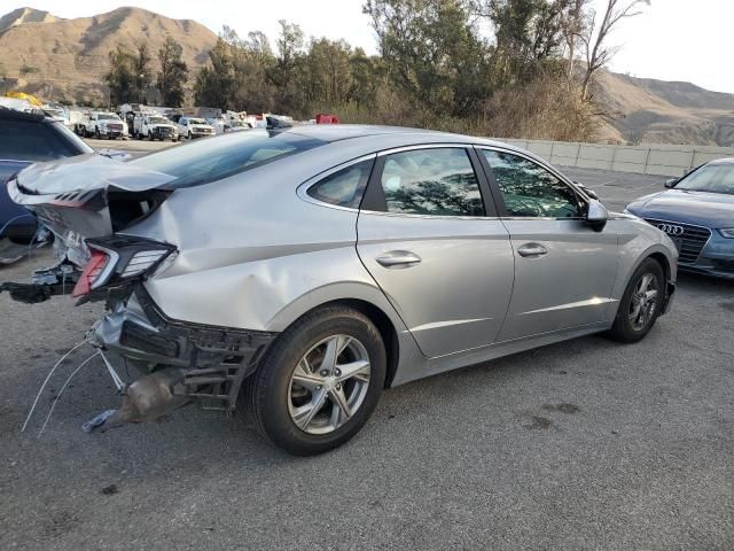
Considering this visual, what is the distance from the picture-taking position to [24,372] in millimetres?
3701

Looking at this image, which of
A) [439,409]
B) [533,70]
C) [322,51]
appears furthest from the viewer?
[322,51]

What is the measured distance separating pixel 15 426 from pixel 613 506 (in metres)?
3.03

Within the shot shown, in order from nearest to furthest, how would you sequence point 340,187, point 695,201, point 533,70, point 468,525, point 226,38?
point 468,525 < point 340,187 < point 695,201 < point 533,70 < point 226,38

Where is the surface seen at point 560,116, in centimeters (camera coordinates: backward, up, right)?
(-2581, 698, 849)

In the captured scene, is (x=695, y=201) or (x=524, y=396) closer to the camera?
(x=524, y=396)

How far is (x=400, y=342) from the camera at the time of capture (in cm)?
319

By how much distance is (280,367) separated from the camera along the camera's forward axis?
8.86 feet

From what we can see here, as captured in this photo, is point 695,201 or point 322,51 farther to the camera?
point 322,51

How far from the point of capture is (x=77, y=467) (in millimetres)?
2787

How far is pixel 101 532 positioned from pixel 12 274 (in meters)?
4.49

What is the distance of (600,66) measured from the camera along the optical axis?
31.7 metres

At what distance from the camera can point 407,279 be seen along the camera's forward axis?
312 cm

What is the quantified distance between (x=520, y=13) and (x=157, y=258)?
110ft

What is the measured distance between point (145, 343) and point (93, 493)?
72 cm

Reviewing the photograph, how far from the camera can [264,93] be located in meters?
72.9

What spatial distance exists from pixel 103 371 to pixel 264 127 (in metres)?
1.88

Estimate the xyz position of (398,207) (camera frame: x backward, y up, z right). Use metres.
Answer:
(-3.22, 0.37, 0.17)

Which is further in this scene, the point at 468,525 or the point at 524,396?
the point at 524,396

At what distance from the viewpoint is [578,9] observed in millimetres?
31734

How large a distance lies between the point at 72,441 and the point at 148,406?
0.79 metres

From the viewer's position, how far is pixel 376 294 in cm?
300

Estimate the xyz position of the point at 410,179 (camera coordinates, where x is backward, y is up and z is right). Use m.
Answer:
(-3.33, 0.54, 0.24)
